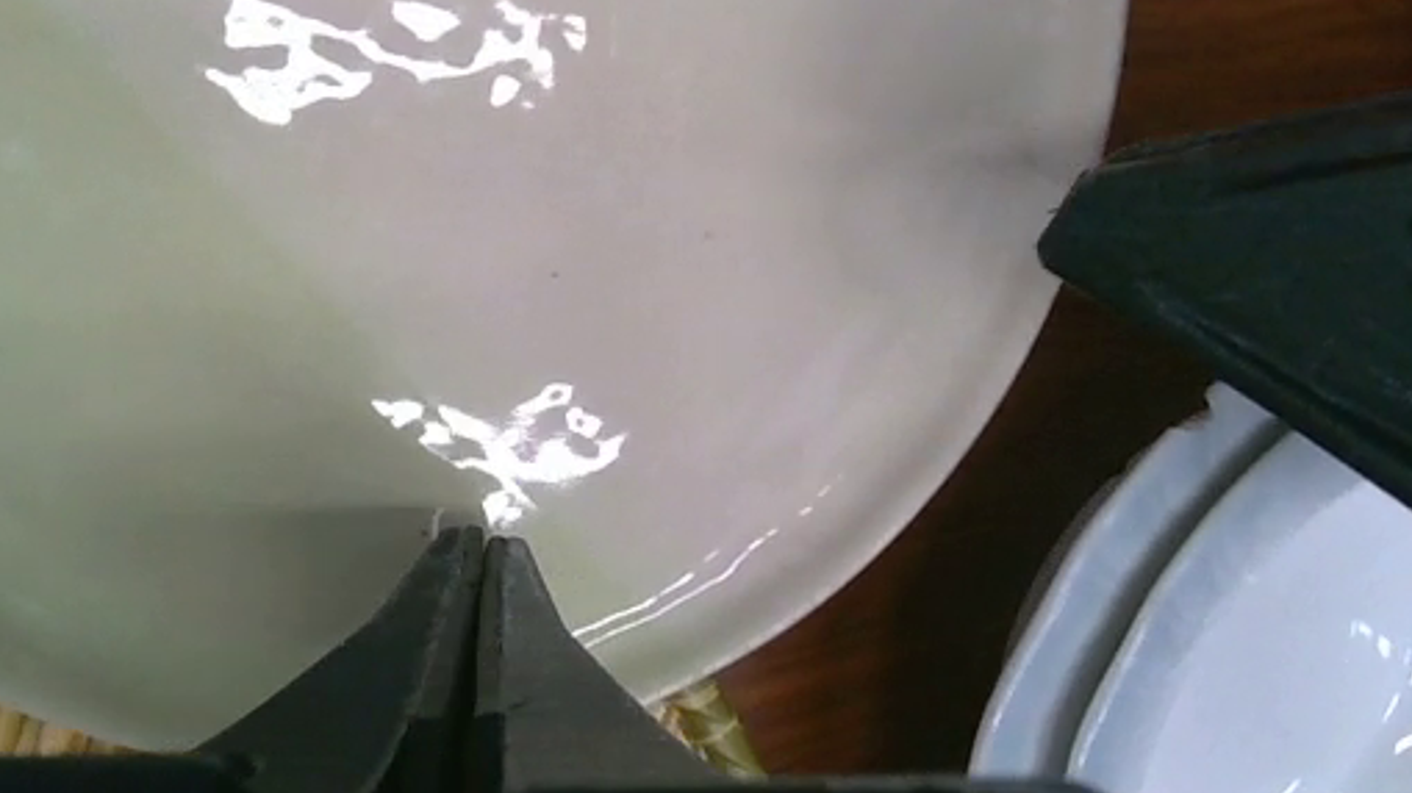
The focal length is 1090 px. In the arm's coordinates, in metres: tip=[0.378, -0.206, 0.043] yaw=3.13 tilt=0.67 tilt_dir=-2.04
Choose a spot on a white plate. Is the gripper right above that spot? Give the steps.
White plate: at (1127, 533)
Spot straight below the gripper: (455, 523)
Gap right in the picture: about 0.101 m
Gap up in the picture: about -0.003 m
Picture right, in the arm's axes = (cos(yaw), sin(yaw)) = (cos(3.13), sin(3.13)) = (-1.000, 0.012)
Picture up, in the arm's axes = (-sin(yaw), cos(yaw)) = (-0.012, -1.000)
Move = gap right * picture right + gap up * picture up = 0.101 * (-1.000, 0.012) + (-0.003) * (-0.012, -1.000) = (-0.101, 0.004) m
Goal = tip + move = (0.378, -0.206) + (-0.101, 0.004) = (0.277, -0.202) m
Distance to move = sqrt((-0.101)^2 + 0.004^2) = 0.101 m
Lined up (within 0.02 m)? 0.101 >= 0.02, so no
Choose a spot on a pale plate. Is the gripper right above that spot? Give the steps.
Pale plate: at (264, 167)
Spot straight below the gripper: (455, 523)
Gap right in the picture: about -0.025 m
Gap up in the picture: about 0.053 m
Picture right, in the arm's axes = (cos(yaw), sin(yaw)) = (cos(3.13), sin(3.13)) = (-1.000, 0.012)
Picture up, in the arm's axes = (-sin(yaw), cos(yaw)) = (-0.012, -1.000)
Move = gap right * picture right + gap up * picture up = -0.025 * (-1.000, 0.012) + 0.053 * (-0.012, -1.000) = (0.024, -0.053) m
Goal = tip + move = (0.378, -0.206) + (0.024, -0.053) = (0.402, -0.259) m
Distance to move = sqrt(0.024^2 + (-0.053)^2) = 0.058 m
Lined up (within 0.02 m)? 0.058 >= 0.02, so no
